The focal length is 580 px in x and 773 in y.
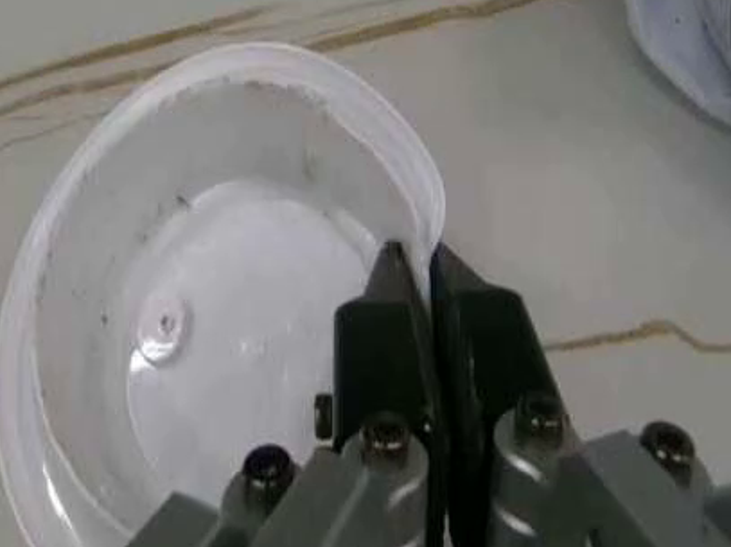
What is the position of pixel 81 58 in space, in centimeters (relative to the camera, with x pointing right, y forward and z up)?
(-9.4, 18.9, 5.4)

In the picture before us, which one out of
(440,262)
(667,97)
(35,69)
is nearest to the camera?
(440,262)

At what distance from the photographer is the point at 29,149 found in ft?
0.572

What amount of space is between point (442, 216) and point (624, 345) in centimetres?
4.7

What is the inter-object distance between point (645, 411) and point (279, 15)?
0.137 metres

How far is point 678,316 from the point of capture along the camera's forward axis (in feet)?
0.433

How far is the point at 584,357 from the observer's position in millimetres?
131

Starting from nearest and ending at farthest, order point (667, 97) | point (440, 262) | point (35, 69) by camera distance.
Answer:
point (440, 262), point (667, 97), point (35, 69)

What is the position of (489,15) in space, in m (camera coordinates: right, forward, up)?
(0.038, 0.177, 0.059)

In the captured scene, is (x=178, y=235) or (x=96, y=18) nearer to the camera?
(x=178, y=235)

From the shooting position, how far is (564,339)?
0.133 m

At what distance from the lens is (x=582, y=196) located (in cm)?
14.8

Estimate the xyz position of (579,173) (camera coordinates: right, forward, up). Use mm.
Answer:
(55, 150, 20)

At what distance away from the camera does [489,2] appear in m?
0.180

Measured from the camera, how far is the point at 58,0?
203mm

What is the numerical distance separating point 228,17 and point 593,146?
117mm

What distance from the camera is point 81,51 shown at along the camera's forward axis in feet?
0.624

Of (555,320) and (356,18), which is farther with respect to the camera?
(356,18)

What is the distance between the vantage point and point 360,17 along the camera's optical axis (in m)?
0.182

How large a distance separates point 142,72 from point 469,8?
104 millimetres

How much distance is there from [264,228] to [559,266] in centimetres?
7.6

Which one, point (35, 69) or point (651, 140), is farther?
point (35, 69)

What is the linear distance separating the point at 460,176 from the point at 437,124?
0.015 metres
